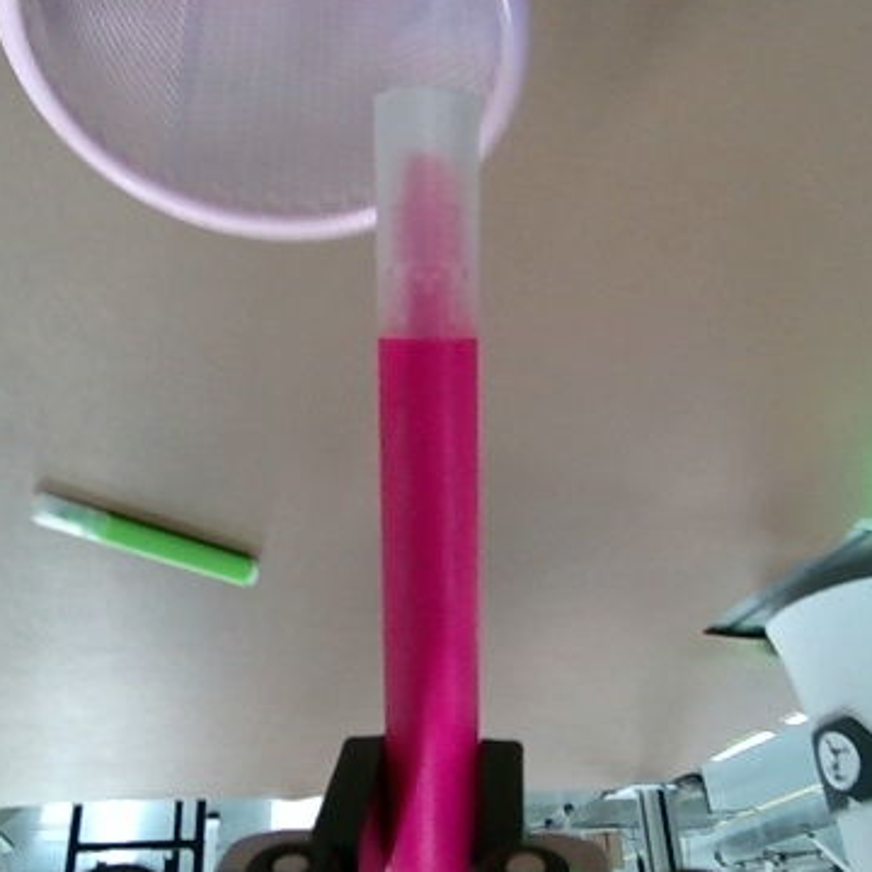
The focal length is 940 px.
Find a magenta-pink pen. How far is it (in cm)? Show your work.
Pixel: (427, 127)
Edges: (383, 513), (478, 513)
Apparent size = 478 - 383 = 95 px
Physical size: about 1.4 cm
Distance from the camera = focal length * physical size / apparent size = 940 * 1.4 / 95 = 13.9 cm
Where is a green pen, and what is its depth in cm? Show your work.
Pixel: (61, 514)
Edges: (32, 506), (257, 574)
Apparent size = sqrt((257 - 32)^2 + (574 - 506)^2) = 235 px
Physical size: about 12.7 cm
Distance from the camera = focal length * physical size / apparent size = 940 * 12.7 / 235 = 50.8 cm
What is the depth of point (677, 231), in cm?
34.6
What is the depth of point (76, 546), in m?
0.517
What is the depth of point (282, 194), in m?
0.208
